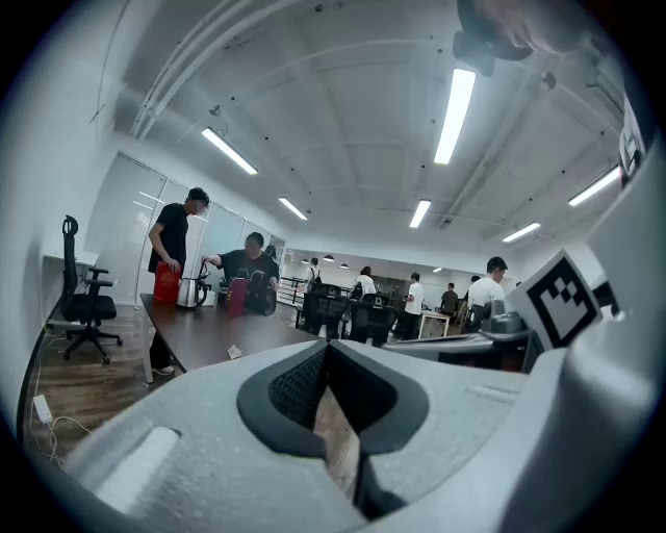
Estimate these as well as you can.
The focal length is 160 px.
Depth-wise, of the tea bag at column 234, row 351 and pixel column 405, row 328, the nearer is the tea bag at column 234, row 351.
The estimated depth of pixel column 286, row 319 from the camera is 12.7 feet.
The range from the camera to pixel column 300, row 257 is 19.1 feet.
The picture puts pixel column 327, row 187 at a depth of 14.2 feet.
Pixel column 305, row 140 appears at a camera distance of 9.0 feet.
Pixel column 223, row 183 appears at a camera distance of 10.3 feet.
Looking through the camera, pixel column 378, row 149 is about 8.6 feet away.
